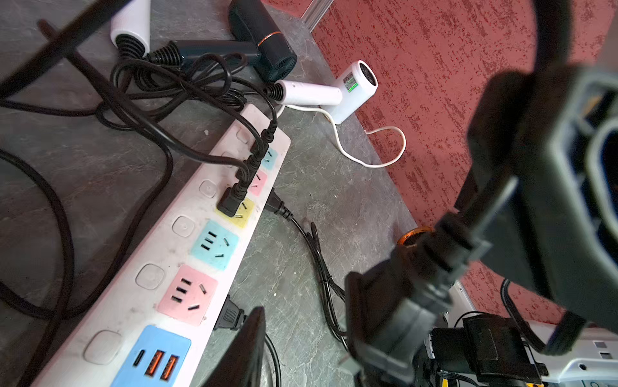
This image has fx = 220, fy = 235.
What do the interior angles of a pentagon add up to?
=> 540 degrees
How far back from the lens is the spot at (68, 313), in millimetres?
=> 144 mm
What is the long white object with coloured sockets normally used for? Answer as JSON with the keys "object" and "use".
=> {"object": "power strip", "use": "supplying electricity to several devices from one outlet"}
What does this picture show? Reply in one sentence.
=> It shows a close-up of a robot's gripper near a long white power strip with colourful sockets, with black cords and hair dryers lying on a grey surface.
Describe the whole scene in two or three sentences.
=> A white strip with blue, pink and yellow sockets runs diagonally across a grey surface, with black cables plugged in and tangled around it. White and dark hair dryers lie near the far end, beside a reddish patterned surface. Dark, blurry gripper parts fill much of the right side.
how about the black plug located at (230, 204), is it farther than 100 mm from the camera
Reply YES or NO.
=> YES
